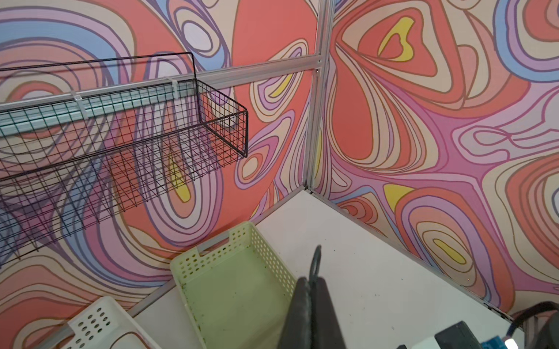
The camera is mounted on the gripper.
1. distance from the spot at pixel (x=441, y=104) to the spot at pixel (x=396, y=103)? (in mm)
about 110 mm
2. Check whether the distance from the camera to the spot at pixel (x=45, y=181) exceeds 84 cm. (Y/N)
N
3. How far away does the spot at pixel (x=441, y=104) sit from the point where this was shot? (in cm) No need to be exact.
about 54 cm
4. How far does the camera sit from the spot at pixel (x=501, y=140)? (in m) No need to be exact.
about 0.48 m
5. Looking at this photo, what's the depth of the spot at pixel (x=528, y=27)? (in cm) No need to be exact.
about 38 cm
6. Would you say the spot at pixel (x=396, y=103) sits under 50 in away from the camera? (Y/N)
Y
